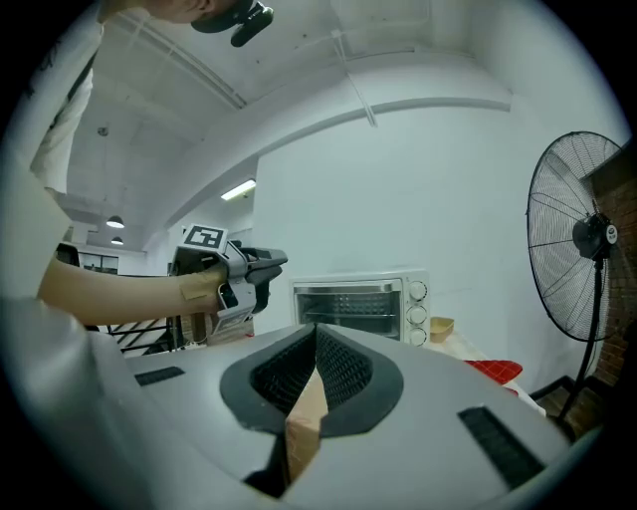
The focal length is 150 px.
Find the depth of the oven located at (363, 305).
about 61.4 centimeters
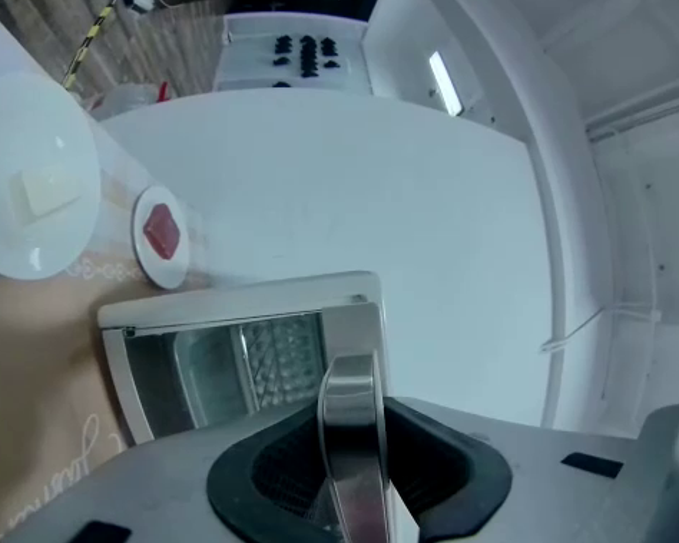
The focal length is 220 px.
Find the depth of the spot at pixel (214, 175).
about 49.3 centimeters
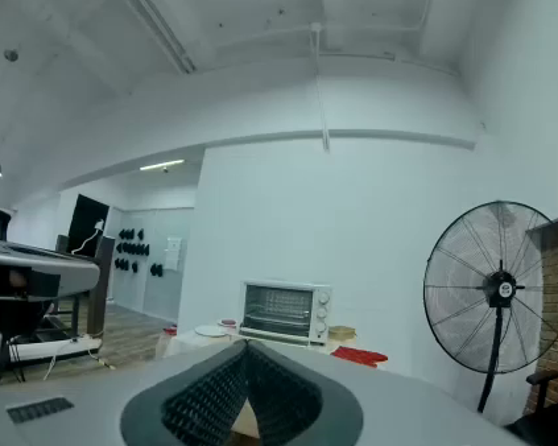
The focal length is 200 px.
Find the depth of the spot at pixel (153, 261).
about 350.6 centimeters
